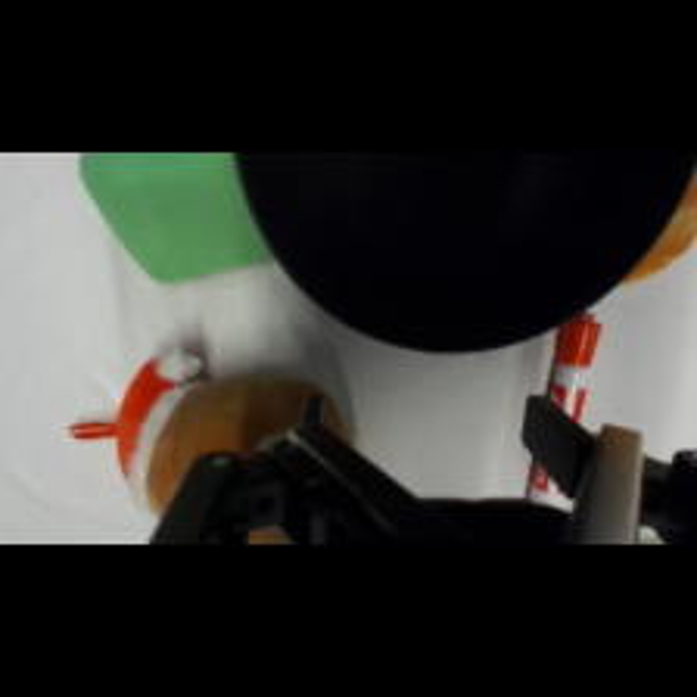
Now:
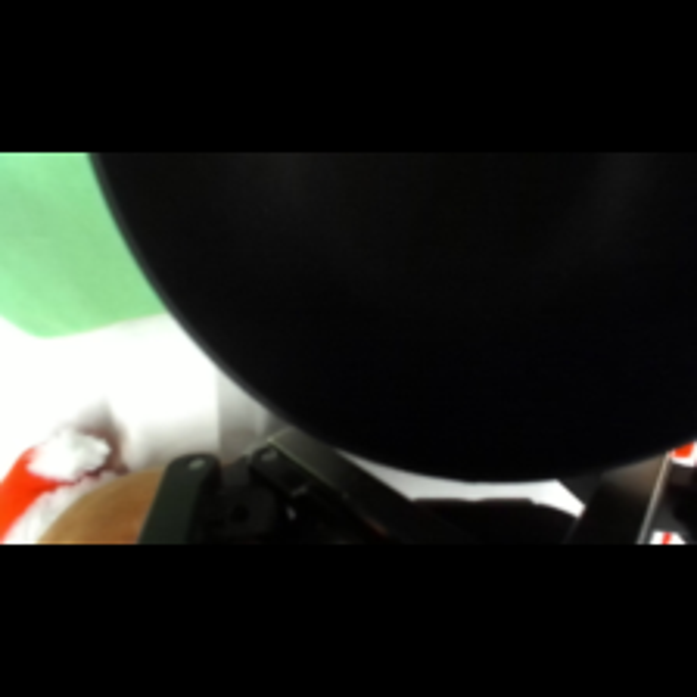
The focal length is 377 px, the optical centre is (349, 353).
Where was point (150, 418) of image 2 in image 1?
[227, 341]
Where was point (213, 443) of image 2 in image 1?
[268, 358]
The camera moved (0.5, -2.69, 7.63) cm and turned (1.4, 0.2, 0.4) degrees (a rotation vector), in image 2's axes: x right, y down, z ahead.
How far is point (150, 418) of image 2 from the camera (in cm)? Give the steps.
Match in image 1: (227, 341)
Lens distortion: small
Corrected for the turn = (227, 341) rotated by (-1.4, -0.2, -0.4) degrees = (226, 351)
Shift in x = 226 - 150 = 76 px
Pixels from centre = 226 - 349 = -123 px
Depth = (focal length * move right - pixels from centre * move ahead) / shift = (377 * 0.5 - (-123) * 7.63) / 76 = (188.5 - (-938.49)) / 76 = 1126.99 / 76 = 14.8 cm
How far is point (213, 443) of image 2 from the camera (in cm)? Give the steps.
Match in image 1: (268, 358)
Lens distortion: small
Corrected for the turn = (268, 358) rotated by (-1.4, -0.2, -0.4) degrees = (267, 368)
Shift in y = 368 - 443 = -75 px
Pixels from centre = 368 - 353 = 15 px
Depth = (focal length * move down - pixels from centre * move ahead) / shift = (377 * (-2.69) - 15 * 7.63) / (-75) = (-1014.13 - 114.45) / (-75) = -1128.58 / (-75) = 15.0 cm
